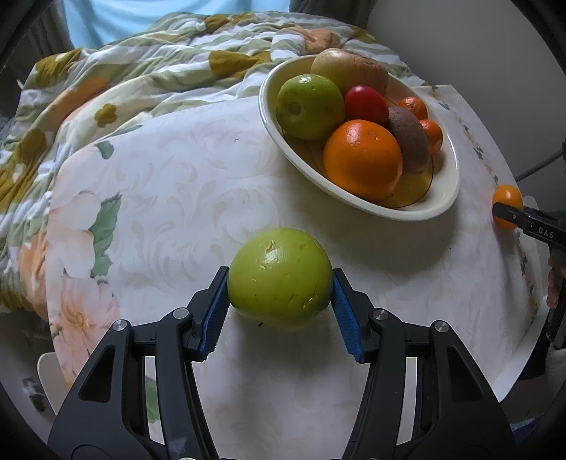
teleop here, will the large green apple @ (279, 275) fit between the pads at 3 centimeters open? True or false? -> False.
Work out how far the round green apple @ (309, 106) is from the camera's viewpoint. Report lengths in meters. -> Around 0.133 meters.
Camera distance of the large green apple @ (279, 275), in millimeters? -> Around 88 millimeters.
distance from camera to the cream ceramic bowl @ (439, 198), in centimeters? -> Around 14.7 centimeters.
